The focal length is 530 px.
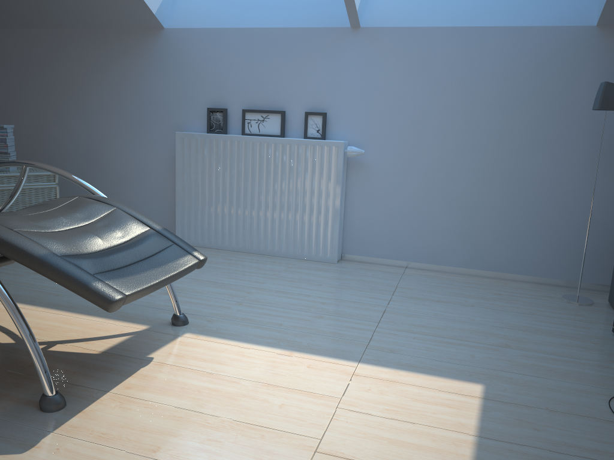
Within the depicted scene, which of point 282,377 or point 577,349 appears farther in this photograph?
point 577,349

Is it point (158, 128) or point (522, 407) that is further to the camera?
point (158, 128)

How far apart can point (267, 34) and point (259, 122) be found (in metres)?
0.57

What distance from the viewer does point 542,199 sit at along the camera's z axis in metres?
3.18

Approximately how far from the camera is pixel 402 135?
3.35 m

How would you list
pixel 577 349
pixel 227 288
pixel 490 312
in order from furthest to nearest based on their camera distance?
pixel 227 288, pixel 490 312, pixel 577 349

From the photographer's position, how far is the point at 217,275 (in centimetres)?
312

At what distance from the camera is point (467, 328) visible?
2.47m

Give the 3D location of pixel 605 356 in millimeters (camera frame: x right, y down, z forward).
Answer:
(1249, 531, 2226)

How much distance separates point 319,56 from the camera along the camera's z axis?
135 inches

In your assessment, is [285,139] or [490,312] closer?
[490,312]

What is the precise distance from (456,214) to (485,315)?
0.86m

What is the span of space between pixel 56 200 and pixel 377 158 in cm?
195

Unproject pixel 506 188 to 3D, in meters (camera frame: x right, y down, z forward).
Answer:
(1.21, -0.25, 3.23)

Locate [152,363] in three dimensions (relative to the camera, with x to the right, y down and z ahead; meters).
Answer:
(-0.57, 0.50, 1.97)

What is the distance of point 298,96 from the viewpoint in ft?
11.5

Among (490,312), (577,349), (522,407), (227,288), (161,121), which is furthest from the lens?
(161,121)

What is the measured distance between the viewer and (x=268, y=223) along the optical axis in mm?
3593

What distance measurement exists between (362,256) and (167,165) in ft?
5.14

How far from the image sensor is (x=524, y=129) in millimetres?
3139

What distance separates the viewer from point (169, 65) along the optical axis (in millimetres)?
3739

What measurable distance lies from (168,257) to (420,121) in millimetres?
1936

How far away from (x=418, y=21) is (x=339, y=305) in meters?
1.81
